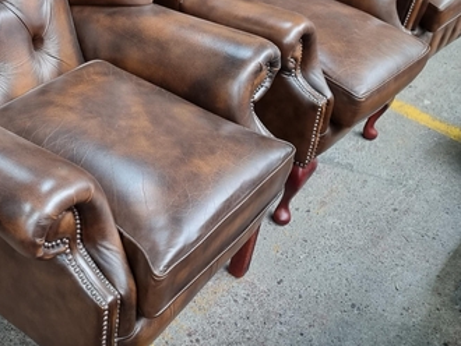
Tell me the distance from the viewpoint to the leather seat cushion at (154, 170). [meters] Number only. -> 1.505
